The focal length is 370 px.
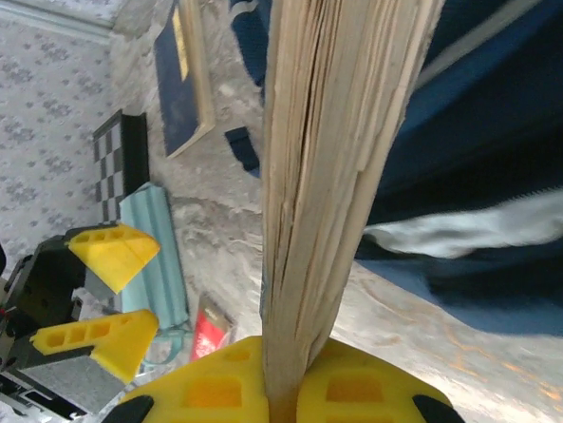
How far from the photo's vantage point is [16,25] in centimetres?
70.0

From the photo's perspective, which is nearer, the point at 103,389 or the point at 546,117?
the point at 546,117

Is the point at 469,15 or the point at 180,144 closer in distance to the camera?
the point at 469,15

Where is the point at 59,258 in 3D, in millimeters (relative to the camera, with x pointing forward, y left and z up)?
(271, 165, -34)

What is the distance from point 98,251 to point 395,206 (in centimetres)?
21.5

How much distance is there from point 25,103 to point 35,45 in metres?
0.118

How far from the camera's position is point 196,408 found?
6.0cm

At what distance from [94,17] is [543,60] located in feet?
2.839

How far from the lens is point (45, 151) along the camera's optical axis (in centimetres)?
71.9

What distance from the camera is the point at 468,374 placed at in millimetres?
233

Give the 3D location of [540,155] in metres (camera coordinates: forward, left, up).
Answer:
(0.142, -0.100, 0.022)

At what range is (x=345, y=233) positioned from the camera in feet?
0.208

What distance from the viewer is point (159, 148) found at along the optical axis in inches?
23.06

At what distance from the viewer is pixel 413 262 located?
204 mm

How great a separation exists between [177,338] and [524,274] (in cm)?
48.2

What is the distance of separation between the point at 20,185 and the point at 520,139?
0.802 metres

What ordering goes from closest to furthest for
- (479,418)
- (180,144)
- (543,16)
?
(543,16) → (479,418) → (180,144)

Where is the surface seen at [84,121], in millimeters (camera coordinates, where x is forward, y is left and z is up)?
(762, 408, 187)

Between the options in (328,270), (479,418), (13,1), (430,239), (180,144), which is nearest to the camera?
(328,270)

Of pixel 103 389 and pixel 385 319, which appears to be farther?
pixel 385 319

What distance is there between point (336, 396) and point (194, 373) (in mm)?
28

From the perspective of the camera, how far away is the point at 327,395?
67mm

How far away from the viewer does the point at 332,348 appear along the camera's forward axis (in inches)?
3.19
